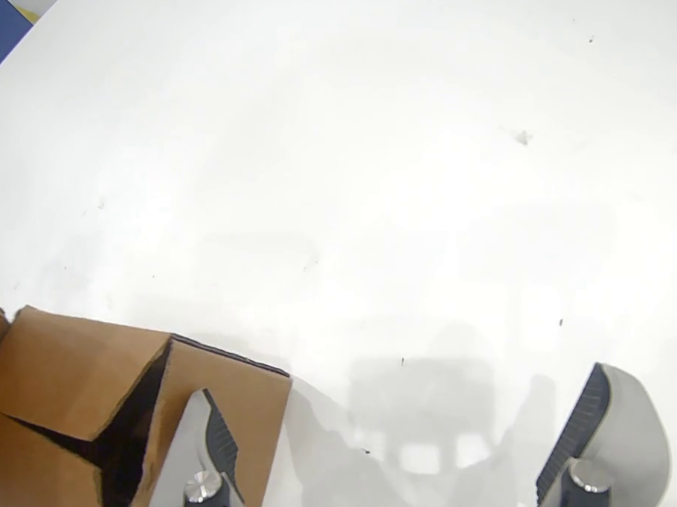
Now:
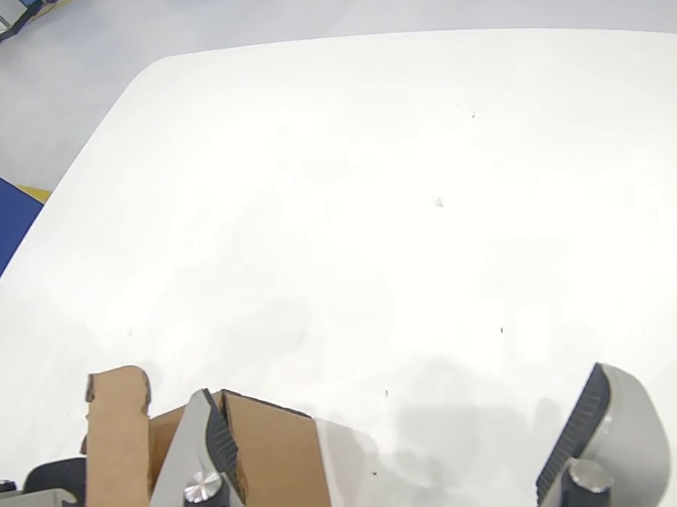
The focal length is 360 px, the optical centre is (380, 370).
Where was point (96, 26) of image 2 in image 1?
out of view
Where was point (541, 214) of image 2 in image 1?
[647, 189]
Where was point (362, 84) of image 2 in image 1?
out of view
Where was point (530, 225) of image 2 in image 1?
[630, 199]
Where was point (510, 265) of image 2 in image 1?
[594, 244]
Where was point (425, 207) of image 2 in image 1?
[505, 139]
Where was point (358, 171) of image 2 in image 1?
[430, 67]
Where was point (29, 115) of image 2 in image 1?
out of view
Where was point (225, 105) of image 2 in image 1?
out of view
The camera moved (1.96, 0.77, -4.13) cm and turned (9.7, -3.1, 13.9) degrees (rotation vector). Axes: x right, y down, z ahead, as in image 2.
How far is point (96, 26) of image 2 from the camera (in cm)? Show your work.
Same point in image 1: out of view, so can't triangulate
Depth by eye ≈ 259.2 cm
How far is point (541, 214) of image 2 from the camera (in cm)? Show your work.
Same point in image 1: (647, 189)
Lens distortion: small
Without the rotation = (647, 189) rotated by (-9.7, 3.1, -13.9) degrees = (612, 198)
Disparity in x = 612 - 541 = 71 px
Pixels from centre = 612 - 380 = 232 px
Depth = (focal length * move right - pixels from centre * move ahead) / disparity = (360 * 1.96 - 232 * (-4.13)) / 71 = (705.6 - (-958.16)) / 71 = 1663.76 / 71 = 23.4 cm
